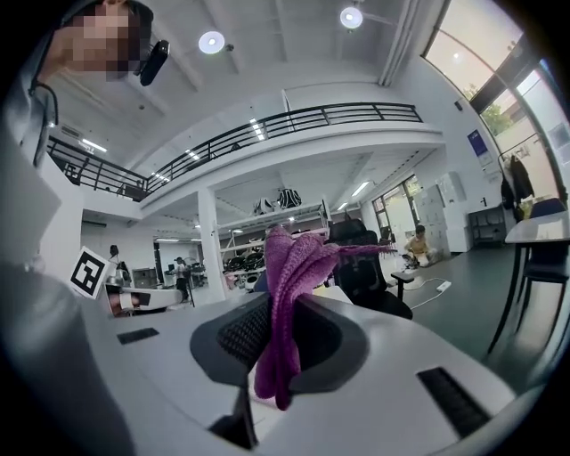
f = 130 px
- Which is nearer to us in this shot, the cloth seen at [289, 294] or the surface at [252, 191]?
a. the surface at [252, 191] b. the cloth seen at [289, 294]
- b. the cloth seen at [289, 294]
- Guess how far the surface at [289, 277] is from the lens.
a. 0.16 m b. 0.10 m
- b. 0.10 m
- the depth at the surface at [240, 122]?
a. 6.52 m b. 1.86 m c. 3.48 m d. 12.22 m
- c. 3.48 m
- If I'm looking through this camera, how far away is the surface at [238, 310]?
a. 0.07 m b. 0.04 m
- a. 0.07 m
